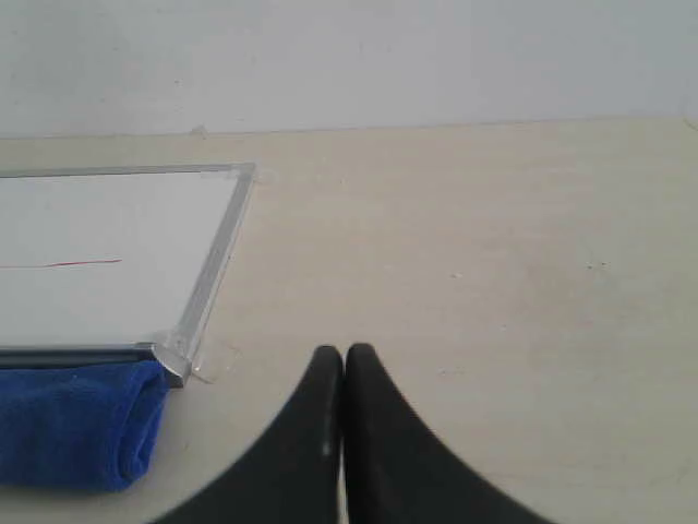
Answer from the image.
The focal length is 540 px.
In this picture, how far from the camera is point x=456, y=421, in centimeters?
It's 31.7cm away.

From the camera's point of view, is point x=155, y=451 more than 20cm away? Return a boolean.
true

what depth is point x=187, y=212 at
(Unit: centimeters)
It's 52.2cm away.

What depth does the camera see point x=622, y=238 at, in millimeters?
Estimated at 459mm.

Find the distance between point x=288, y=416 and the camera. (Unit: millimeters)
Roughly 94mm from the viewpoint.

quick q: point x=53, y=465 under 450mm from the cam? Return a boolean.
true

